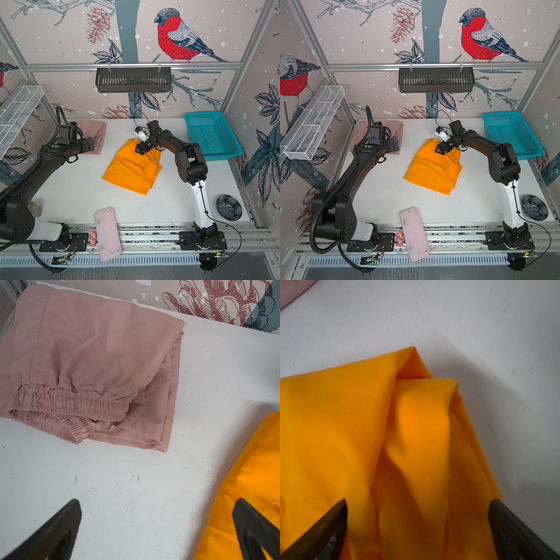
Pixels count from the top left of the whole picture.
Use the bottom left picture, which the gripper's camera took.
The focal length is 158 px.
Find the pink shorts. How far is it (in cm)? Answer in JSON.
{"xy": [91, 352], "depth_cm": 27.8}
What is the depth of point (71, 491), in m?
0.25
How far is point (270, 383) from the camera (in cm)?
35.5
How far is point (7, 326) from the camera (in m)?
0.36
